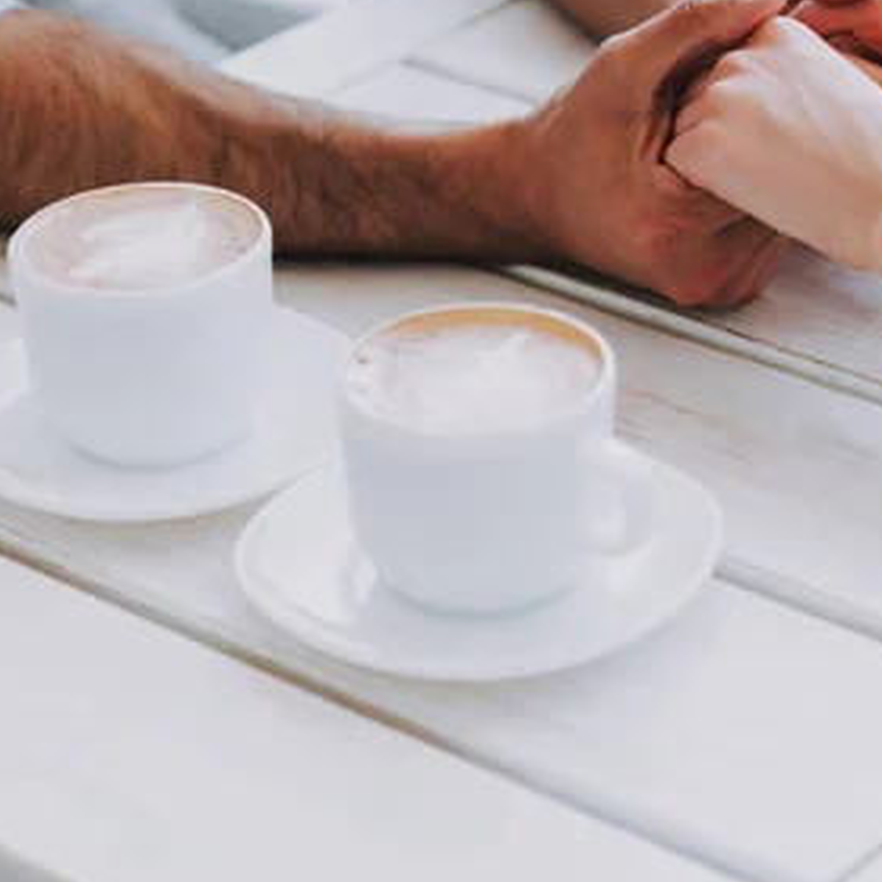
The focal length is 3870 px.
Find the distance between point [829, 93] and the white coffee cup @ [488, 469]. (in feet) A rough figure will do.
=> 1 foot
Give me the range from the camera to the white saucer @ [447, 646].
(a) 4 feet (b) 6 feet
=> a
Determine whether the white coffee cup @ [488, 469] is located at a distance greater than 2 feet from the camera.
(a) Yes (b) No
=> a
